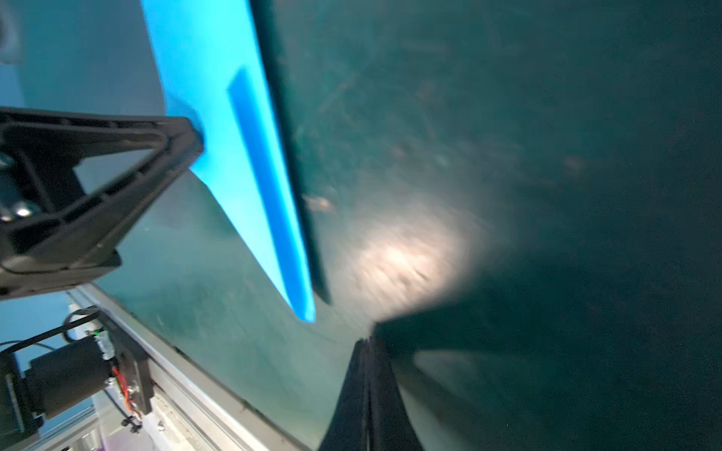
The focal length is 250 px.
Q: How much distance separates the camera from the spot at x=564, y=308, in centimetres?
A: 6.4
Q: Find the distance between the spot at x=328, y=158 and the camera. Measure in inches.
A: 3.8
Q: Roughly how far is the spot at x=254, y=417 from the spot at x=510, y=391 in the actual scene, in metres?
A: 0.162
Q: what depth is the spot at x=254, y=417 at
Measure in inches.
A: 6.4
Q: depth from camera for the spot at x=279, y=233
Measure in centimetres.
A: 11.4
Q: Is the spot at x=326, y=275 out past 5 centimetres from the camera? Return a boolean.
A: true
